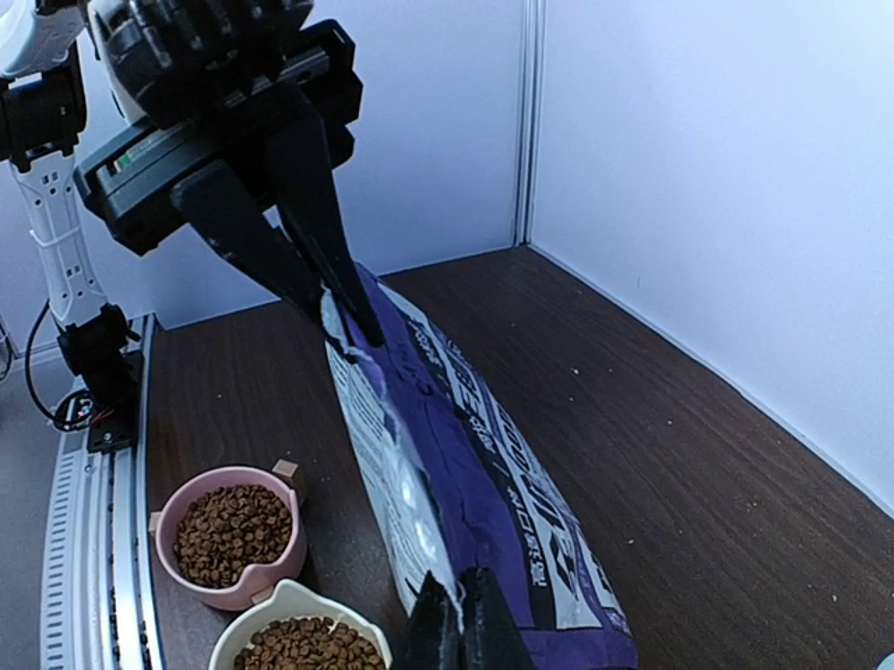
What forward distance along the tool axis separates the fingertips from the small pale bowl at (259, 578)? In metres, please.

0.131 metres.

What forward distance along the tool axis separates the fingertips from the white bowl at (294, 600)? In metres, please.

0.125 metres.

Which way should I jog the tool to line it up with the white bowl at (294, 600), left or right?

Left.

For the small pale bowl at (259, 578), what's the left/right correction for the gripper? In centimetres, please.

Left: 14.2 centimetres.

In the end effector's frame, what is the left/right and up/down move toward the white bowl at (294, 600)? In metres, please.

Left: 0.117 metres and down: 0.206 metres.

